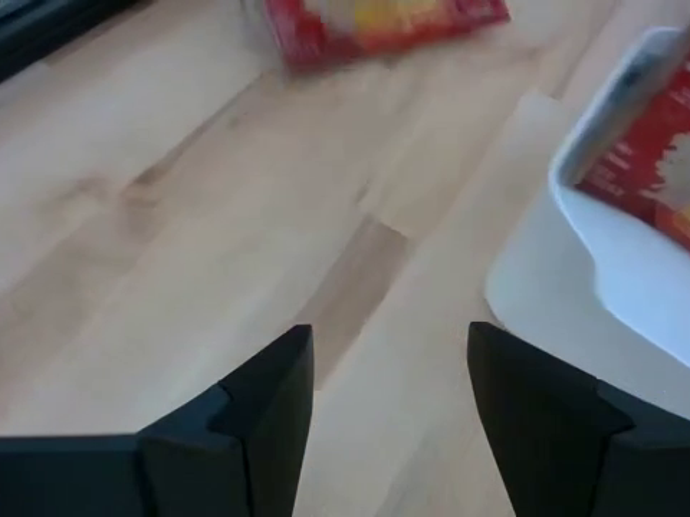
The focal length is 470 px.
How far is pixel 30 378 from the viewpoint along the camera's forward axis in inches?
7.94

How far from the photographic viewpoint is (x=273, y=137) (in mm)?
305

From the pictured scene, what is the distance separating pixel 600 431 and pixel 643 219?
25.5 cm

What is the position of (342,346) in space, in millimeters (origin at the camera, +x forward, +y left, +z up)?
(231, 1, -44)

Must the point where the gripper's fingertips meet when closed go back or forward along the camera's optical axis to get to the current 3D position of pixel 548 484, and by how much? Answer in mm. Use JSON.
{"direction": "back", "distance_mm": 37}

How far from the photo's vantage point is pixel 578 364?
19.6cm

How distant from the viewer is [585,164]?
0.26 meters

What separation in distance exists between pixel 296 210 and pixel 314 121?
0.08m

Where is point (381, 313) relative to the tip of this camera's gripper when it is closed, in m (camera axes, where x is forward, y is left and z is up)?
(0.134, -0.008, -0.009)

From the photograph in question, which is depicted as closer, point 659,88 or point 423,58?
point 659,88

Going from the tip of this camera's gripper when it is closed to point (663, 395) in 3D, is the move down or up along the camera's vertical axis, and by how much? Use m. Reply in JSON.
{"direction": "down", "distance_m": 0.032}

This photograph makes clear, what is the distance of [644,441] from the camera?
55 mm

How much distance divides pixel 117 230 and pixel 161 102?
4.06 inches

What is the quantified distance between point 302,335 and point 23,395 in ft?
0.55

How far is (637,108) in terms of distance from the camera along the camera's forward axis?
22.8 centimetres

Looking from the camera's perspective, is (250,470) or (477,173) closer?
(250,470)

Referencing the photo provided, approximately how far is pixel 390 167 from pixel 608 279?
0.476 ft

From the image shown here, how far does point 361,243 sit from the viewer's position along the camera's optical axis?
26.8cm

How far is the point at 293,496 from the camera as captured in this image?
8.6cm

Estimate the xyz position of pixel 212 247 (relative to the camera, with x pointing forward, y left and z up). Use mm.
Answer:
(254, 72, 6)

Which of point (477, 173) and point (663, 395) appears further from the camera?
point (477, 173)

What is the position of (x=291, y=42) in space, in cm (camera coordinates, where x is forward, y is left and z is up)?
(30.3, 3.5, 14.1)

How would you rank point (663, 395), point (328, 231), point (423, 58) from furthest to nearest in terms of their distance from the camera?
1. point (423, 58)
2. point (328, 231)
3. point (663, 395)

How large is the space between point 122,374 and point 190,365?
29mm

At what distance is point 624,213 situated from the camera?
27.3cm

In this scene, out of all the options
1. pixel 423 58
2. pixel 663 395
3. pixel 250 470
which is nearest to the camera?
pixel 250 470

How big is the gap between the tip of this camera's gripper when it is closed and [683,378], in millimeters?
128
